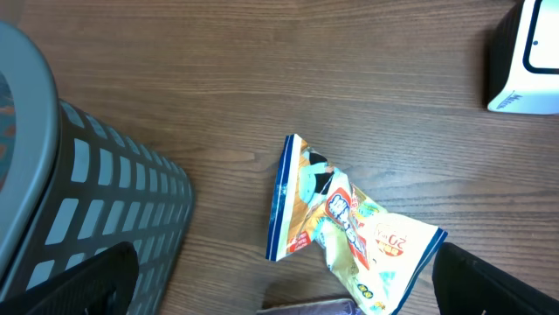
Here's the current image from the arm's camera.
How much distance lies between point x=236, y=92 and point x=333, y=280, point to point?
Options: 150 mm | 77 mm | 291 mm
291 mm
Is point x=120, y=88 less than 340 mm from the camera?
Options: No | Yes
No
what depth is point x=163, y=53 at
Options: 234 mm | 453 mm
453 mm
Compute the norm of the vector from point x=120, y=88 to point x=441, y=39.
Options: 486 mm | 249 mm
486 mm
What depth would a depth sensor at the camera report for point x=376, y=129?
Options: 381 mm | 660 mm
381 mm
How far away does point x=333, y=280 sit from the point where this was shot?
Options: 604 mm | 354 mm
354 mm
